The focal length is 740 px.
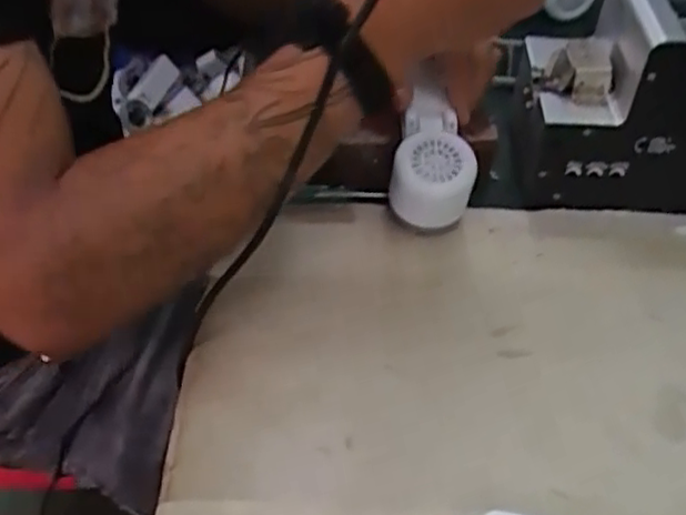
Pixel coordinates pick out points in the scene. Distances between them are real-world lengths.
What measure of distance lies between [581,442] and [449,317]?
0.365 feet

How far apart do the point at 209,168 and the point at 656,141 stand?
316mm

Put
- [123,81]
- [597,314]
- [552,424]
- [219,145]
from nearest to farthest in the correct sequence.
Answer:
1. [219,145]
2. [552,424]
3. [597,314]
4. [123,81]

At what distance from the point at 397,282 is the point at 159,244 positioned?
0.559ft

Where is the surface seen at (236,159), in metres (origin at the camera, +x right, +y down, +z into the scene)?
(-0.055, -0.051, 0.388)

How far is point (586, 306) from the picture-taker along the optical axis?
49.9cm

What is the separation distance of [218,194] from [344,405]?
5.58 inches

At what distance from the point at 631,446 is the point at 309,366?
7.73 inches

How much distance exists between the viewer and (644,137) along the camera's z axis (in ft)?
1.676

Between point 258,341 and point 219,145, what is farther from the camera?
point 258,341

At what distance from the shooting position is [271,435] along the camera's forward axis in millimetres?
418

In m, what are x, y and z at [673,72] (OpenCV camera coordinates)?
(0.213, -0.119, 0.476)

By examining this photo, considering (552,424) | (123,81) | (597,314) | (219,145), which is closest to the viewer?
(219,145)

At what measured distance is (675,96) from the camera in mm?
488

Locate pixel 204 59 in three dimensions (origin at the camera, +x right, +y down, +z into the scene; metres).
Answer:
(-0.201, -0.289, 1.091)

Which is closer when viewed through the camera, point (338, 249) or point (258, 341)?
point (258, 341)

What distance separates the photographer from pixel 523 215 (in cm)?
55.6

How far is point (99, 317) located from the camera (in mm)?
397

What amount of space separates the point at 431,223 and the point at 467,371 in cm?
11.8

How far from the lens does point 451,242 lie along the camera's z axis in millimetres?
536

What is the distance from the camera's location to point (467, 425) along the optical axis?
0.435 m

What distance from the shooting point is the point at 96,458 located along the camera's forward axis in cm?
61.9

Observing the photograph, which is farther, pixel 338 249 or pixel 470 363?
pixel 338 249
